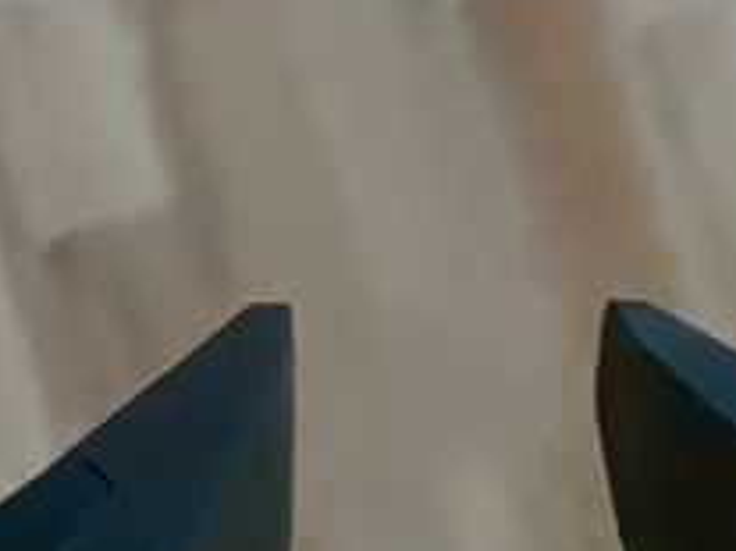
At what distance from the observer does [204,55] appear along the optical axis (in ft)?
0.952

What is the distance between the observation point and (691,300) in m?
0.311

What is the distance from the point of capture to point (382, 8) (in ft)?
0.975

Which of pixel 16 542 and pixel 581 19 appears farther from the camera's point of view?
pixel 581 19

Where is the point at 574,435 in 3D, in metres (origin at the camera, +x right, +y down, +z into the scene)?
(0.053, 0.041, 0.306)

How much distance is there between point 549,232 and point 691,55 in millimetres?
63

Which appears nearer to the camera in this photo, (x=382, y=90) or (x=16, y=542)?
(x=16, y=542)

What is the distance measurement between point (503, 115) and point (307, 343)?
7.8 centimetres

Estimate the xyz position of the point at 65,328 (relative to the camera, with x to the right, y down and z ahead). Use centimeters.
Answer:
(-7.4, 1.3, 28.6)

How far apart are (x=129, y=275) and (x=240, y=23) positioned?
0.070 meters

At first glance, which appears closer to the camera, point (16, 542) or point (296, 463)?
point (16, 542)

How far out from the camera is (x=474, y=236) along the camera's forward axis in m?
0.302

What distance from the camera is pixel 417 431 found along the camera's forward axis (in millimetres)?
300

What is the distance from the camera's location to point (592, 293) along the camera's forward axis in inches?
12.08

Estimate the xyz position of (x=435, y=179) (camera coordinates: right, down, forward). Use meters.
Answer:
(0.018, -0.025, 0.300)

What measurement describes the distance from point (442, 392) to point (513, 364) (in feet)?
0.066

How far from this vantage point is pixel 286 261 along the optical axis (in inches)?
11.58

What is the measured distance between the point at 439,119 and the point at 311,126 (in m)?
0.034

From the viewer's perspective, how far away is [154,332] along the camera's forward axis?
28.9cm

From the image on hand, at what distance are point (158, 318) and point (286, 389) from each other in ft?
0.664

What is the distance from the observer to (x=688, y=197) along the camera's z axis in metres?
0.311
